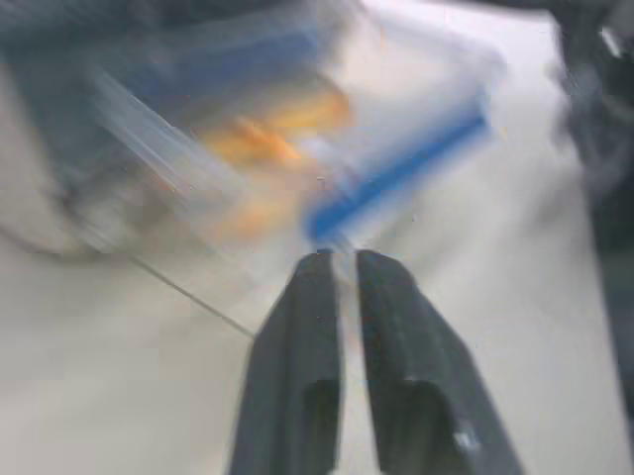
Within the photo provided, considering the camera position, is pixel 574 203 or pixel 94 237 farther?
pixel 574 203

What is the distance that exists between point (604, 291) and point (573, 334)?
0.174 feet

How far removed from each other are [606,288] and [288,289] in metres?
0.25

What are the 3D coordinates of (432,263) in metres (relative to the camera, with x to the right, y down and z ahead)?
(0.071, 0.015, 0.240)

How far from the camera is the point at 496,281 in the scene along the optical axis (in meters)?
0.24

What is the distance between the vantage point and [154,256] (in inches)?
9.04

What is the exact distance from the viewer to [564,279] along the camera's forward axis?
0.24m

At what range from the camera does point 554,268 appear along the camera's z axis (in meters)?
0.25

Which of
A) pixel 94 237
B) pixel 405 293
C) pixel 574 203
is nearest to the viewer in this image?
pixel 405 293

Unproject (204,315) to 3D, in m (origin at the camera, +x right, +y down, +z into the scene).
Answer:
(-0.060, 0.041, 0.210)

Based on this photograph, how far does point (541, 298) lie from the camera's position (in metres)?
0.23

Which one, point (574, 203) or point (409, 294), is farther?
point (574, 203)

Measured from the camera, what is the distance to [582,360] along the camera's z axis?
0.667 feet

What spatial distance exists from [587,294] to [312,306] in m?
0.23

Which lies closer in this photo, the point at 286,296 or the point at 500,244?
the point at 286,296

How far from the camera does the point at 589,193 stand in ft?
0.99

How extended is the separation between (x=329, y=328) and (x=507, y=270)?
212 millimetres

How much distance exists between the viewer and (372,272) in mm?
78

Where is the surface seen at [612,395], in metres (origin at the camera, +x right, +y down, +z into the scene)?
(0.147, 0.078, 0.191)

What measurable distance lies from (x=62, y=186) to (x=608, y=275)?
0.32 m

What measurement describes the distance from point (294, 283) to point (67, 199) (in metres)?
0.15

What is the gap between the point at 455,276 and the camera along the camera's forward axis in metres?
0.23

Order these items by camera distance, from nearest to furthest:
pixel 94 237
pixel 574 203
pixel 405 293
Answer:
pixel 405 293
pixel 94 237
pixel 574 203
